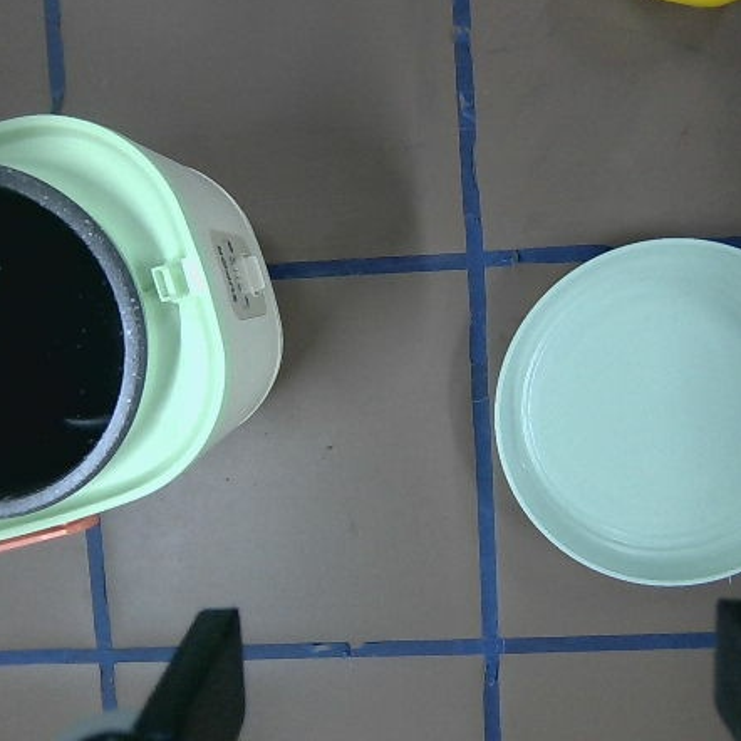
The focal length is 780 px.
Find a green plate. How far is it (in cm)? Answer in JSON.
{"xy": [674, 404], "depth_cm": 46.3}
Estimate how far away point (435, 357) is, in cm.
47.5
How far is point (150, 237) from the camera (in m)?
0.311
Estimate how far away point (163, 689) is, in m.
0.117
